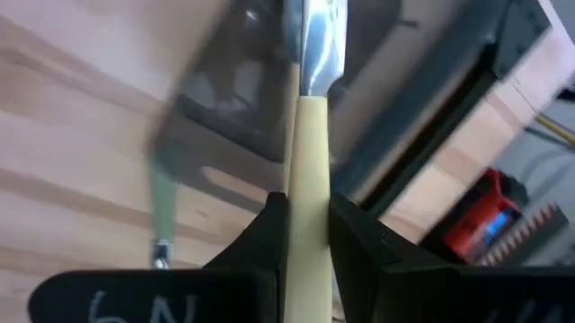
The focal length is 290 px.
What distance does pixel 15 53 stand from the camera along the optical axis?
0.616ft

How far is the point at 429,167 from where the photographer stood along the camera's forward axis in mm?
345

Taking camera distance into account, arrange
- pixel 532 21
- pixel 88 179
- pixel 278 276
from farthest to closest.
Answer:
pixel 532 21 > pixel 88 179 > pixel 278 276

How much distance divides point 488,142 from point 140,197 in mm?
387

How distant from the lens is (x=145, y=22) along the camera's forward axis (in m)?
0.199

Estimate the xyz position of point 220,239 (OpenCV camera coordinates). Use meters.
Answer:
(-0.067, 0.083, 0.302)

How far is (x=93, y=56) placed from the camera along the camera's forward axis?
0.200 m

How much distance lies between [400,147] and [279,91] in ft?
0.479

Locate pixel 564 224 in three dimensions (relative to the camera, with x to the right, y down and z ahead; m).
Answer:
(2.266, 0.534, 2.349)

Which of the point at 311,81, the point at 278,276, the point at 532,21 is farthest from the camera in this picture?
the point at 532,21

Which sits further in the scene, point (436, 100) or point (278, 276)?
point (436, 100)

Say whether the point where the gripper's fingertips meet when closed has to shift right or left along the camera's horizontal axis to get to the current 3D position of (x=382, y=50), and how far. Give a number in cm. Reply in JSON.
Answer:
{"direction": "right", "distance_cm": 7.5}

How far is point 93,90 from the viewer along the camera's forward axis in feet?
0.686

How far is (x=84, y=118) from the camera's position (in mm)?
216

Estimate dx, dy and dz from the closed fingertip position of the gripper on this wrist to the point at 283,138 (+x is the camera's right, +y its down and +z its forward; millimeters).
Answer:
(-13, -38, 161)

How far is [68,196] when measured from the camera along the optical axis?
0.783ft

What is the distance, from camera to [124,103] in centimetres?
21.9

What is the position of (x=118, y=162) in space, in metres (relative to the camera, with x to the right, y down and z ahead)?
(-0.137, 0.003, 0.238)

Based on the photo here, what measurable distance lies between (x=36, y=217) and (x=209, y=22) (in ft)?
0.698

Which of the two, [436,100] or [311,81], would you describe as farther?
[436,100]

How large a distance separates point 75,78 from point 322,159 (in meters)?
0.198

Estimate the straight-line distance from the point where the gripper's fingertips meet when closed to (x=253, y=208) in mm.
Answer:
195

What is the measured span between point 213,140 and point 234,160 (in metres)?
0.027

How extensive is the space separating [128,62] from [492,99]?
13.99 inches

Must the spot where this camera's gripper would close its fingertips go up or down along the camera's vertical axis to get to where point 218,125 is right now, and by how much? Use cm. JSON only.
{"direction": "up", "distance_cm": 4.7}

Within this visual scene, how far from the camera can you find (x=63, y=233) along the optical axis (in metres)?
0.252

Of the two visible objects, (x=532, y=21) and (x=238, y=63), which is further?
(x=532, y=21)
